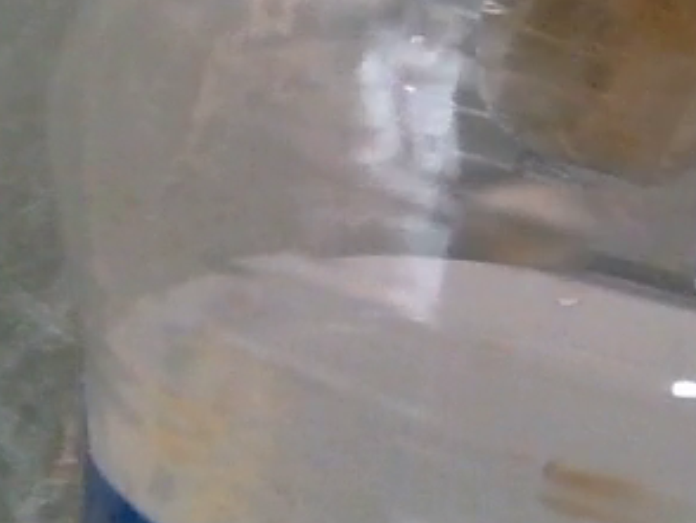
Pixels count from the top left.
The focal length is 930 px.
Camera-to-spot at pixel (x=256, y=124) range? Approximately 100 mm
In this picture, how far from the camera is the spot at pixel (x=102, y=79)? Approximately 106 mm
is the spot at pixel (x=420, y=110) closer than 60 mm to the camera No
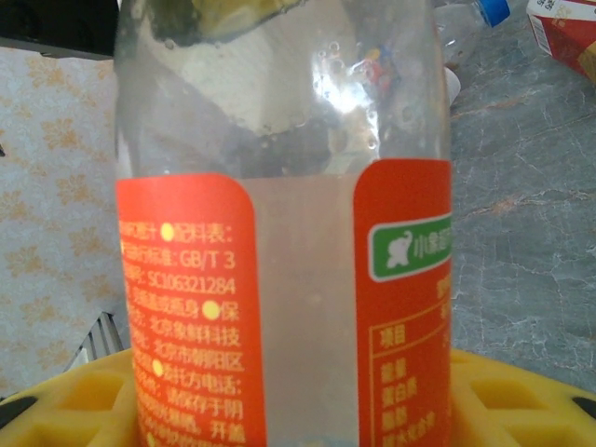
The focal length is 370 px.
Camera-to-spot at pixel (x=465, y=314) range? Approximately 244 mm
In this picture, how far from the camera is the spot at pixel (x=455, y=360)? Approximately 78 mm
is the spot at pixel (x=476, y=141) closer than 200 mm to the camera No
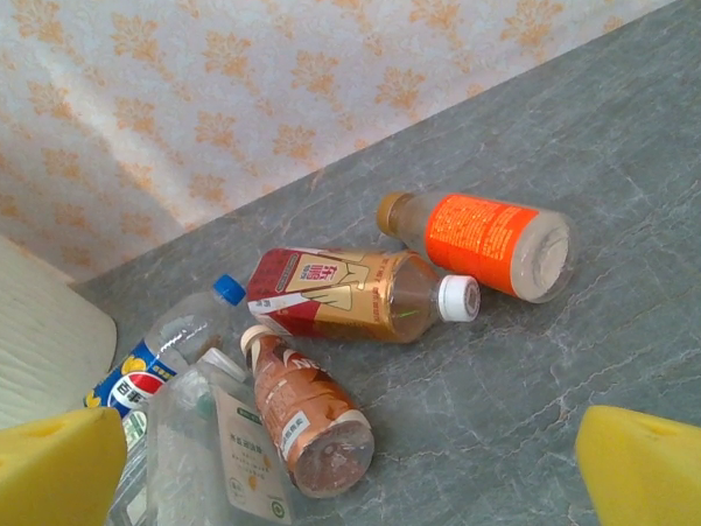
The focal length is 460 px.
Camera-to-spot at pixel (x=507, y=182) range? Approximately 385 mm
In this picture, how far from the camera is the spot at pixel (x=134, y=44)? Approximately 469 mm
is the spot at pixel (x=288, y=520) closer than 400 mm to the camera Yes
